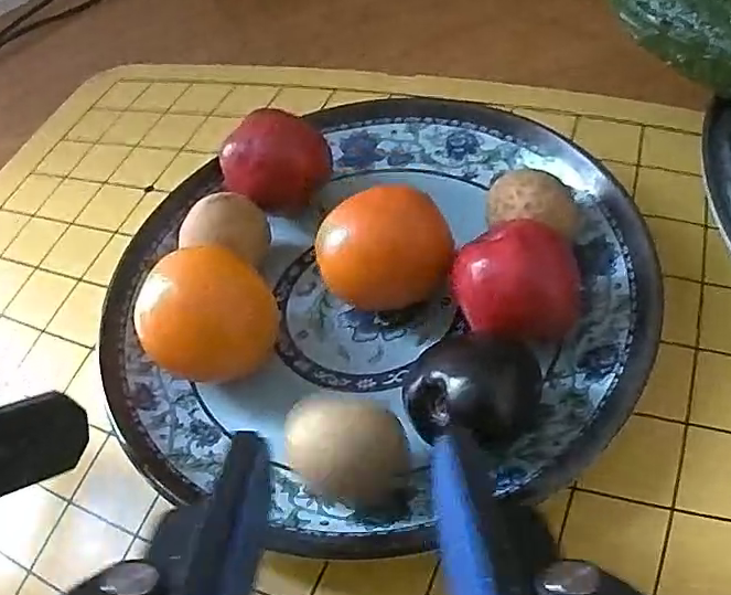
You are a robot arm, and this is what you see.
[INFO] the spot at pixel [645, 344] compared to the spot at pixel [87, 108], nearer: spot at pixel [645, 344]
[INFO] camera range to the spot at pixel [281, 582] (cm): 14.1
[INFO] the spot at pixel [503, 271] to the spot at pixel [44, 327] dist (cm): 14.7
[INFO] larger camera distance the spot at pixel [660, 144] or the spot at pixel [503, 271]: spot at pixel [660, 144]
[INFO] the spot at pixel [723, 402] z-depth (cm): 14.8
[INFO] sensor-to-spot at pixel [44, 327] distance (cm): 20.4
